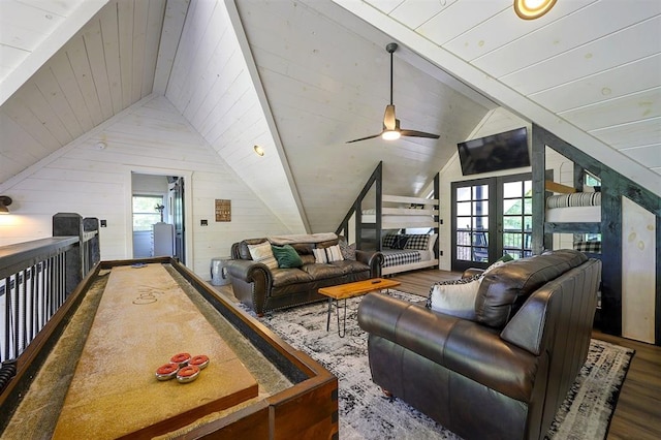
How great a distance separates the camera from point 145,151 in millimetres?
4191

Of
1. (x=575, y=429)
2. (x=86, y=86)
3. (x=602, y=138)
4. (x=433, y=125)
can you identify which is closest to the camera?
(x=575, y=429)

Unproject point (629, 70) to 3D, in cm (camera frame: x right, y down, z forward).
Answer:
(181, -90, 170)

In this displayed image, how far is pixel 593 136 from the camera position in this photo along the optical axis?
7.24ft

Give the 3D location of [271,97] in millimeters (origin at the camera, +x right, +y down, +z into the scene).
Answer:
(-653, -1345, 3088)

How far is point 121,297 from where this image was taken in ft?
3.69

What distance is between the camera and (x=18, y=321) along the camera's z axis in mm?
1188

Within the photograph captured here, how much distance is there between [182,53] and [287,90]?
1.27m

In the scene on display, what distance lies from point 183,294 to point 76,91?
268cm

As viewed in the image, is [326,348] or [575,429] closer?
[575,429]

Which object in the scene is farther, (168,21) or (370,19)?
(168,21)

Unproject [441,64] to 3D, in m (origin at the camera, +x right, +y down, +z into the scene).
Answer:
(0.84, -1.17, 2.12)

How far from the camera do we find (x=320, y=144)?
3.92 metres

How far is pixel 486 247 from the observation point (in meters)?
5.29

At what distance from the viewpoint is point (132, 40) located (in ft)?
8.50

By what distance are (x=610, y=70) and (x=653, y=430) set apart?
2.06m

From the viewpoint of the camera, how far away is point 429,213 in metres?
5.92

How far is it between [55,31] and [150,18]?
0.99m

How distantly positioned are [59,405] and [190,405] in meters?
0.28

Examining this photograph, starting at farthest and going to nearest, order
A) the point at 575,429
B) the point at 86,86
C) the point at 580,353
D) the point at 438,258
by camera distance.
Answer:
1. the point at 438,258
2. the point at 86,86
3. the point at 580,353
4. the point at 575,429

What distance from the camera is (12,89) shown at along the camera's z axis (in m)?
1.75

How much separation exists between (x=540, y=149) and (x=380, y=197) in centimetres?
253

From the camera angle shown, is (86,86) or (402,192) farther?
(402,192)
